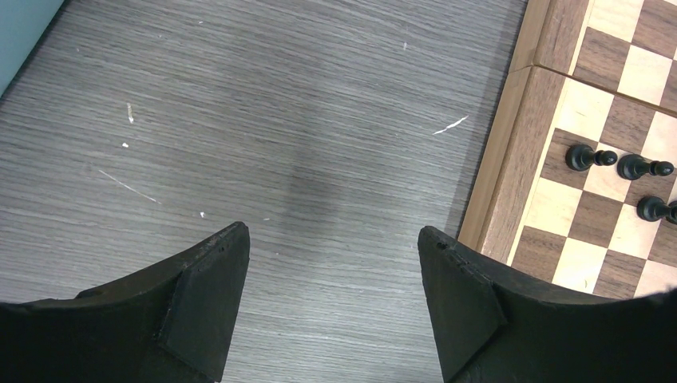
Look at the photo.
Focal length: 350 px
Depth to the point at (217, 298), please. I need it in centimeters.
11.0 centimeters

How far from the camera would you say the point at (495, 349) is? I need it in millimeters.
77 millimeters

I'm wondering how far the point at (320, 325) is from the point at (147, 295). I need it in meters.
0.159 meters

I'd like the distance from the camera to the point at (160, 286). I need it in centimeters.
7.9 centimeters

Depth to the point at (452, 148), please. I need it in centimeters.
21.7 centimeters

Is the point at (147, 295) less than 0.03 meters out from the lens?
No

